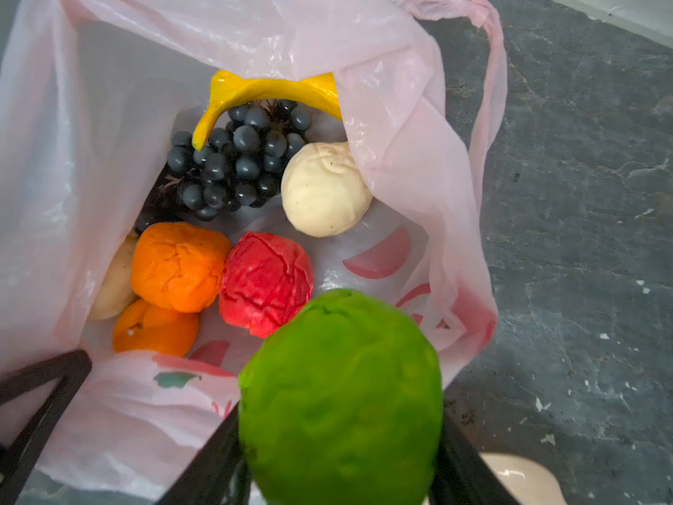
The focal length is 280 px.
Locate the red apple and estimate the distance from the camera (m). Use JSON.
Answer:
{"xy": [266, 284], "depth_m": 0.184}

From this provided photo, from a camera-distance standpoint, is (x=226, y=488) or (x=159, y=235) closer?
(x=226, y=488)

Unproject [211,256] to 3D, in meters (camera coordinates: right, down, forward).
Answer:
(-0.089, 0.002, 0.204)

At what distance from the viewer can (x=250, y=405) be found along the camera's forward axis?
0.072 meters

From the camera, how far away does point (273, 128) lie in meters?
0.223

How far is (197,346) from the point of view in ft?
0.796

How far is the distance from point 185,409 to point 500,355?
0.235 m

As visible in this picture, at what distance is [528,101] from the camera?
258mm

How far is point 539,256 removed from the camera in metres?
0.239

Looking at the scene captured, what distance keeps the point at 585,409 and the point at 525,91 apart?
0.261 m

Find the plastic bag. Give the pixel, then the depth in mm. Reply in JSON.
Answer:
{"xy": [34, 197], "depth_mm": 145}

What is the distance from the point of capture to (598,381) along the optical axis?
0.224 m

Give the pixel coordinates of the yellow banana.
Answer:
(270, 87)

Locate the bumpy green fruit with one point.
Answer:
[343,394]

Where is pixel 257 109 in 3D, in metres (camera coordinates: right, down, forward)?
(-0.058, -0.097, 0.207)

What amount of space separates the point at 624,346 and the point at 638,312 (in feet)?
0.099

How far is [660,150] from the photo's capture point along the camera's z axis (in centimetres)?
24.7

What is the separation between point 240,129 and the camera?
0.197 m

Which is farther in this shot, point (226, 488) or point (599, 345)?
point (599, 345)

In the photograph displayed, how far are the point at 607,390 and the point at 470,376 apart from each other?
0.356 feet
